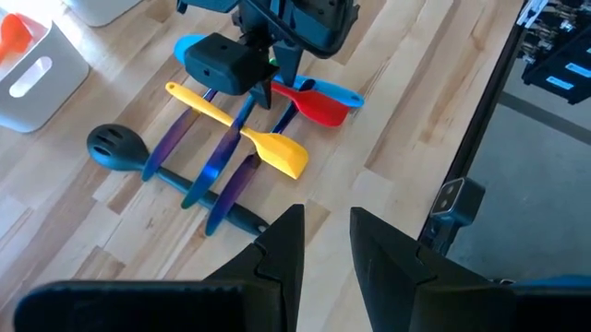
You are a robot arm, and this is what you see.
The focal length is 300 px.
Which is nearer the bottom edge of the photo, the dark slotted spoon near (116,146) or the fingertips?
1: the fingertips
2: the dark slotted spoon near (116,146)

1

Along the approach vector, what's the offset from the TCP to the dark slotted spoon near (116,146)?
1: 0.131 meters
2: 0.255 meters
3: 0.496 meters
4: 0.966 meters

2

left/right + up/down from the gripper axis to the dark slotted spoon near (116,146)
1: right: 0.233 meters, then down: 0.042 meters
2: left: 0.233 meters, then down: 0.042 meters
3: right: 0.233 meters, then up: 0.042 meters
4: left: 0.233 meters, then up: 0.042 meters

2

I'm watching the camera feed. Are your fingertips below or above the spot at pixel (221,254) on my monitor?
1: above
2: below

1

